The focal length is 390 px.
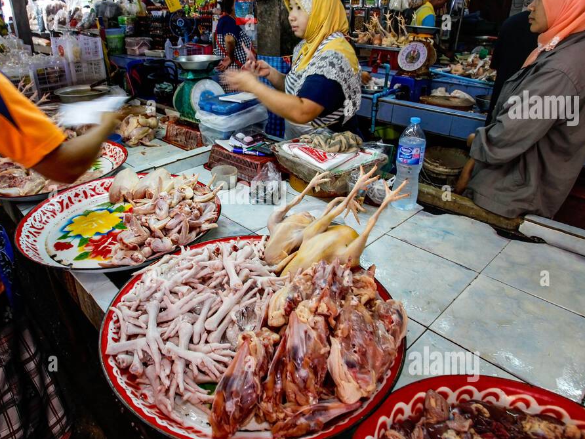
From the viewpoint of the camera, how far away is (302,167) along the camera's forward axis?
2.47m

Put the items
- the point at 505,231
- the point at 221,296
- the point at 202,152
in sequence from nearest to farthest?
the point at 221,296
the point at 505,231
the point at 202,152

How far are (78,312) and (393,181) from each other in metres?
2.70

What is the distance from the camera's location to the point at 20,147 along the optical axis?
1.27 meters

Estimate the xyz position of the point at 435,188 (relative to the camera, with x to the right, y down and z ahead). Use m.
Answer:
(0.94, -0.20, 2.71)

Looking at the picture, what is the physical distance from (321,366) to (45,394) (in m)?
1.68

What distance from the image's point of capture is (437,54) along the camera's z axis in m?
7.99

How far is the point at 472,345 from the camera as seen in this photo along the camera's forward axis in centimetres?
159

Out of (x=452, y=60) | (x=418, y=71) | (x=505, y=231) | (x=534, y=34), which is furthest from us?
(x=452, y=60)

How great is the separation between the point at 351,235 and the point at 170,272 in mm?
860

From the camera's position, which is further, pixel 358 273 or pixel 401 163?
pixel 401 163

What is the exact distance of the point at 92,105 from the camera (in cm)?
199

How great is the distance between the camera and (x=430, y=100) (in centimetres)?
616

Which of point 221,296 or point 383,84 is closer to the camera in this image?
point 221,296

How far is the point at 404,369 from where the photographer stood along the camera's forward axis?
4.85 ft

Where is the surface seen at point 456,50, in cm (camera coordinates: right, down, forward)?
(361, -378, 918)

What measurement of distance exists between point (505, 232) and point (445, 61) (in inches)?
265

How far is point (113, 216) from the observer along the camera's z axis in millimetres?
2426

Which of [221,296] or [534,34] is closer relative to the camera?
[221,296]

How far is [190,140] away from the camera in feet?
11.6

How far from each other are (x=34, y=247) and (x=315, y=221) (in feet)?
5.22

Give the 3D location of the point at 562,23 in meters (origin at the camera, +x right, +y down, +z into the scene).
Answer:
(1.80, -1.31, 2.84)

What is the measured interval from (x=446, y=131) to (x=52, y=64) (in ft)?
17.4
